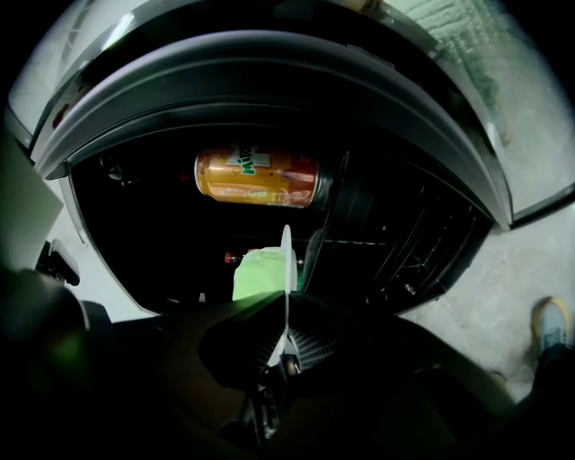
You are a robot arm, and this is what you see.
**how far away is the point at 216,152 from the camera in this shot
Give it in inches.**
about 3.7 in

